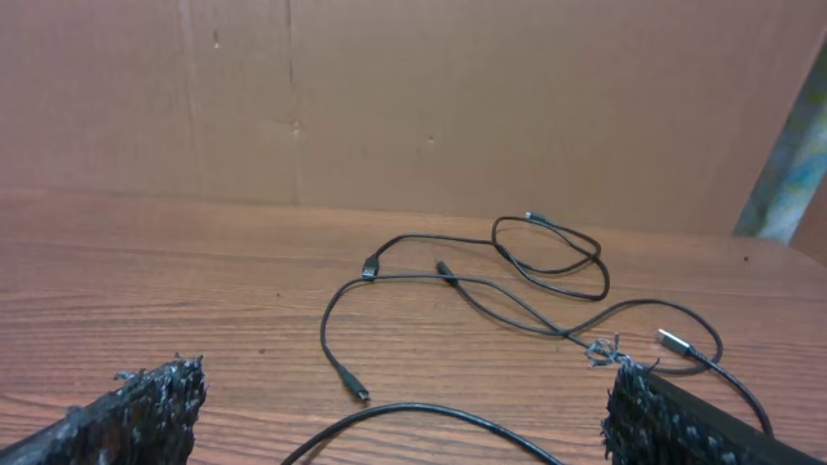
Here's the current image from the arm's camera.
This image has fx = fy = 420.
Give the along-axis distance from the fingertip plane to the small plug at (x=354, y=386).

Around 16.6 cm

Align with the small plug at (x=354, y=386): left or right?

Left

